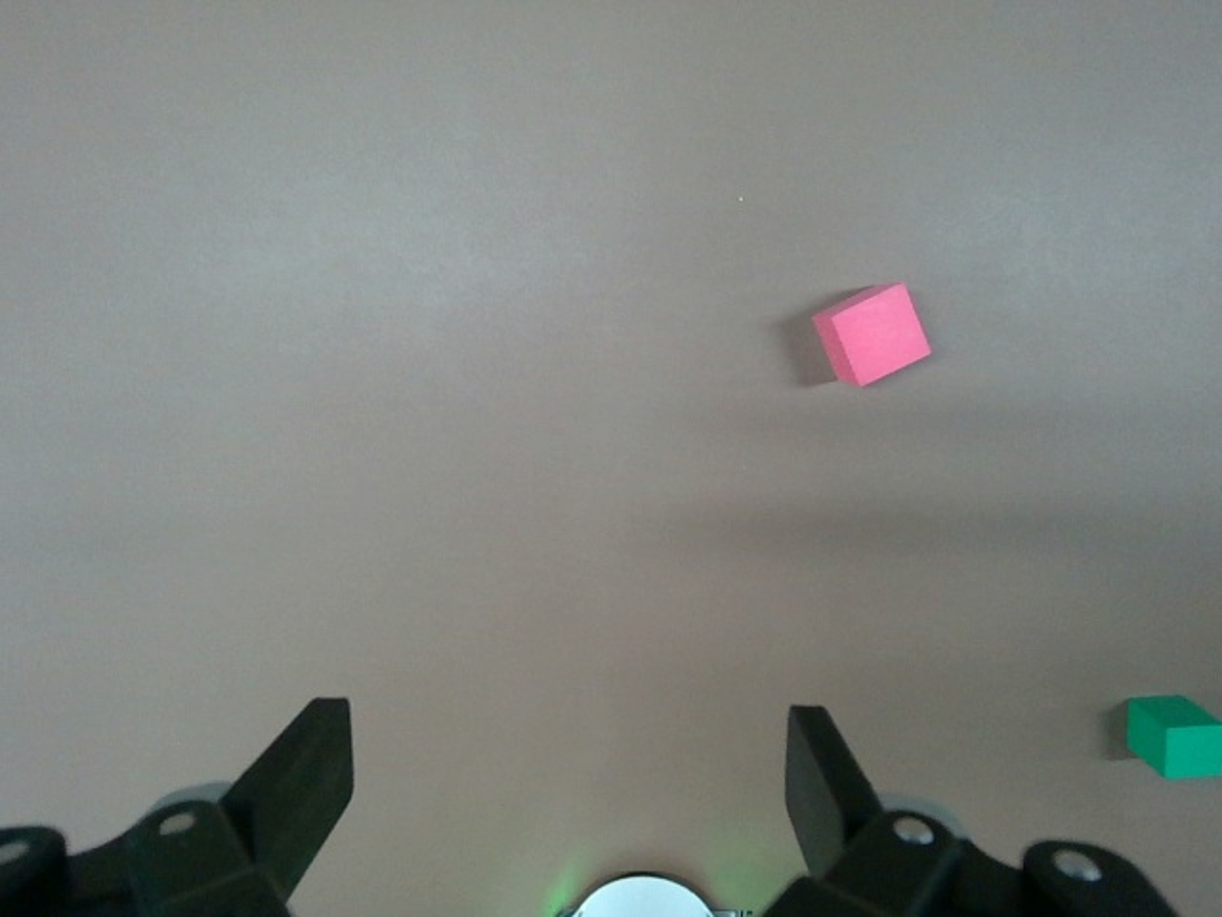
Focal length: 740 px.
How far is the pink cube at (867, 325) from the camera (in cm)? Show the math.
Physical size ≈ 6.4 cm
Endpoints: (854, 297), (891, 373)
Size in pixels = sqrt((891 - 854)^2 + (373 - 297)^2) = 85 px
Depth = focal length * physical size / size in pixels = 740 * 6.4 / 85 = 55.7 cm
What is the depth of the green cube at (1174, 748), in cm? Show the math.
Physical size ≈ 7.2 cm
Endpoints: (1174, 696), (1174, 778)
Size in pixels = 778 - 696 = 82 px
Depth = focal length * physical size / size in pixels = 740 * 7.2 / 82 = 65.0 cm
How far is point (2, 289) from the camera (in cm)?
62.5
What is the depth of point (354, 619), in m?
0.679
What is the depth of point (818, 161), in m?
0.590
